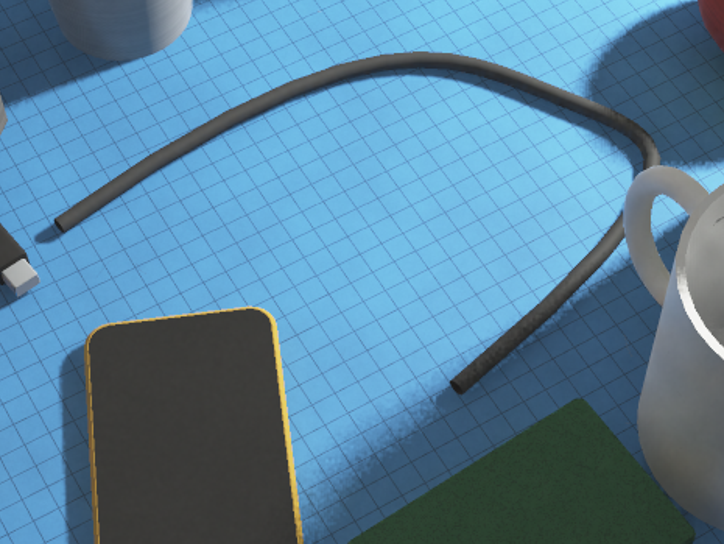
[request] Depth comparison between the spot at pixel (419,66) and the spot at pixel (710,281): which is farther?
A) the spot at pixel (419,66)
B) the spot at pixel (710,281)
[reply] A)
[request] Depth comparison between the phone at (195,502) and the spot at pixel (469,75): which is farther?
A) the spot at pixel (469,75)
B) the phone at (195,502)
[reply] A)
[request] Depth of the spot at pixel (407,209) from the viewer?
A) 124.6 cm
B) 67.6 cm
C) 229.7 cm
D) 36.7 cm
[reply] B)
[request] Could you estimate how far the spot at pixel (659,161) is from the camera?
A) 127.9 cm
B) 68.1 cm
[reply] B)
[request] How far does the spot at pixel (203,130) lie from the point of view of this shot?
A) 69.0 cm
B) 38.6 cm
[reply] A)
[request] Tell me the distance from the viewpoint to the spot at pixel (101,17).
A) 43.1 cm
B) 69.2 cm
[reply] B)
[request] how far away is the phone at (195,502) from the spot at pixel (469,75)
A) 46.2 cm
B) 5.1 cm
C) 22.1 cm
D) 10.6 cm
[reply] C)
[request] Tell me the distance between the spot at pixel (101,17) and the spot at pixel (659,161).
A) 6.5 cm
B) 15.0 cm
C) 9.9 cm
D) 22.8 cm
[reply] D)
